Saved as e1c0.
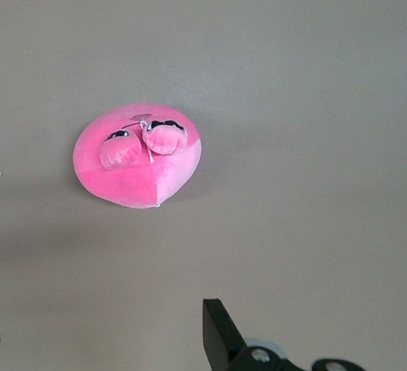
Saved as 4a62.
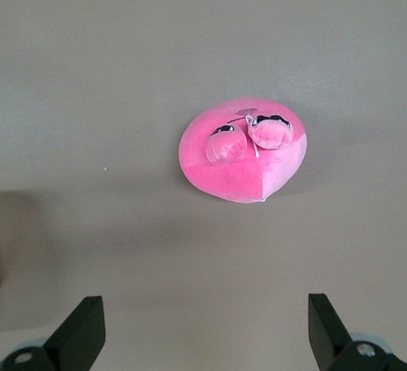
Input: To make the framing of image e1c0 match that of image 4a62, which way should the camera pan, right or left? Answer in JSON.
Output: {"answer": "left"}
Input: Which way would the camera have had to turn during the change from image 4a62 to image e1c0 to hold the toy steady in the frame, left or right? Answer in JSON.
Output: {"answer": "left"}
